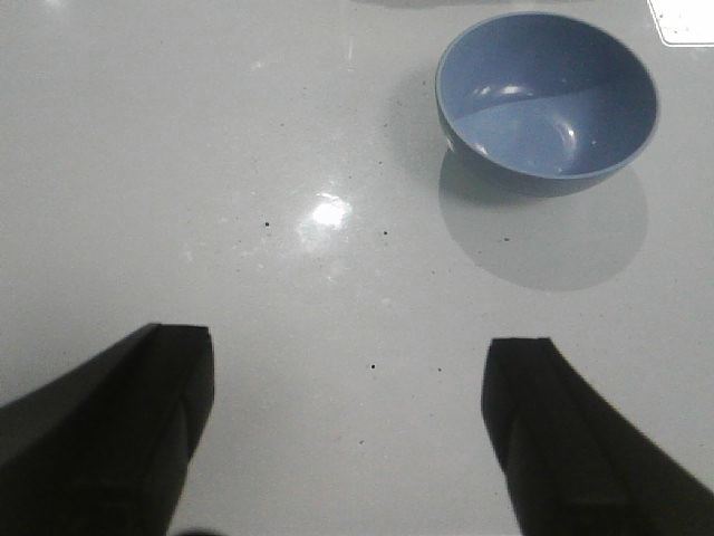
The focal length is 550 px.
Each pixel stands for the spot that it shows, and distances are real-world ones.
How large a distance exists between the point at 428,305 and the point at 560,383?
9.44 inches

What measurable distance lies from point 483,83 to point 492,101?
0.049ft

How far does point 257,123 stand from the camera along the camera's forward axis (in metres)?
0.401

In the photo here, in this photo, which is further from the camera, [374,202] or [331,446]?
[374,202]

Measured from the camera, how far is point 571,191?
0.327 m

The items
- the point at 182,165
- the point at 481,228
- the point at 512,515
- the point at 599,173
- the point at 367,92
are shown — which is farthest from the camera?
the point at 367,92

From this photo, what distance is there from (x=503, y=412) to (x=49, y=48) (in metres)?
0.474

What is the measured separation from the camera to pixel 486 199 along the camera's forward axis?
368 mm

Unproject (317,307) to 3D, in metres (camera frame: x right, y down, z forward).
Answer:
(-0.025, 0.039, 0.332)

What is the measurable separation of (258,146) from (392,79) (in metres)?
0.116

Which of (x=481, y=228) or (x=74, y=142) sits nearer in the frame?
(x=481, y=228)

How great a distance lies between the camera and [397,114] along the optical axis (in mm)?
404

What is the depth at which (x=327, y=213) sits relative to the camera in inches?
14.31

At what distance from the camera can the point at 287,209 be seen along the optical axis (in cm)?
36.5

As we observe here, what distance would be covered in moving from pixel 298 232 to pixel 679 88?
30.5 cm

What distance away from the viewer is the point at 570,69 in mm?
387

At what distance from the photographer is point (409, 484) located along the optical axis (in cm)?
28.7

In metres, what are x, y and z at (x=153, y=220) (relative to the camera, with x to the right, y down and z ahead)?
(-0.135, -0.015, 0.362)

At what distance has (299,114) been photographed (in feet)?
1.326

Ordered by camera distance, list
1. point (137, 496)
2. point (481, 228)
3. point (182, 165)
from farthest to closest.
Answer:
point (182, 165), point (481, 228), point (137, 496)

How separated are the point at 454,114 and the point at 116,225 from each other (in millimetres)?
241

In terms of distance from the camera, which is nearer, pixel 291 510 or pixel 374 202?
pixel 291 510

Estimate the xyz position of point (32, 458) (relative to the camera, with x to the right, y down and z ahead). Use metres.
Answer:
(-0.041, 0.027, 0.069)
